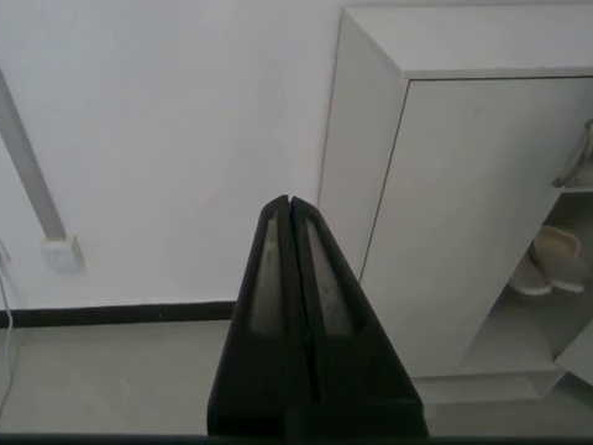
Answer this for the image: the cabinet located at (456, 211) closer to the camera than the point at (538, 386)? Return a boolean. true
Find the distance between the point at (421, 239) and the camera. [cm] Somewhere near 58.2 cm.
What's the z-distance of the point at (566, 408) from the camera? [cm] That's 101.9 cm.
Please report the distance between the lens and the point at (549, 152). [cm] 51.9 cm from the camera.
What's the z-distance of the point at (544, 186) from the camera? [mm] That's 555 mm.
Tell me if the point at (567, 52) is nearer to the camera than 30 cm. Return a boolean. false
